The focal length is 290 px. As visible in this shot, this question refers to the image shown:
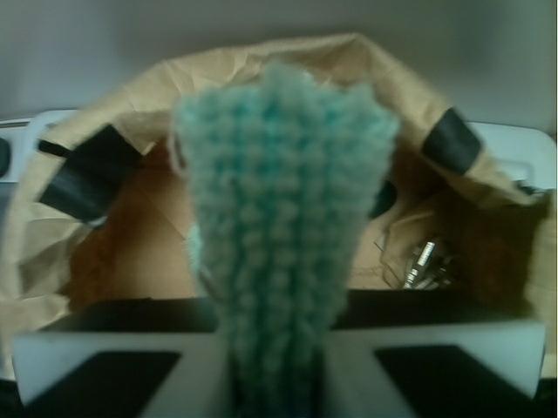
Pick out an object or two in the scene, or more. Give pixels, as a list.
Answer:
- brown paper bag (261,57)
- blue cloth (284,199)

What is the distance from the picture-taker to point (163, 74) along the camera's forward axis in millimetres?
119

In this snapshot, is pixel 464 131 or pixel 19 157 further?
pixel 19 157

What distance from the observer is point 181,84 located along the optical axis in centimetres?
11.9

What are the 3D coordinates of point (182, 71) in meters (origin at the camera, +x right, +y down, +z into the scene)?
(-0.035, -0.061, 0.121)

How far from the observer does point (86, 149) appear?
4.33 inches

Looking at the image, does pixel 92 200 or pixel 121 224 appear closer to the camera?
pixel 92 200

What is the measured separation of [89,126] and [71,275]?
62mm

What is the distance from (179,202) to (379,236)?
14.1 cm

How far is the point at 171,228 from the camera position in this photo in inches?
7.95

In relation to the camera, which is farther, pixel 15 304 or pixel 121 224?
pixel 121 224

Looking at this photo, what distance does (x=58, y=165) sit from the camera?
106mm

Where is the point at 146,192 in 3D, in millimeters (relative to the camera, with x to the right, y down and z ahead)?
(-84, -14, 203)

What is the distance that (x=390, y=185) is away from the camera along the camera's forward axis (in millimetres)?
195

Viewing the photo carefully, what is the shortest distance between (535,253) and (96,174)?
0.567ft

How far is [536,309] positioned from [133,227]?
0.226 m

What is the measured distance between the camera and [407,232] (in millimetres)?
193

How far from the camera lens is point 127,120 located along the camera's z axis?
114 mm
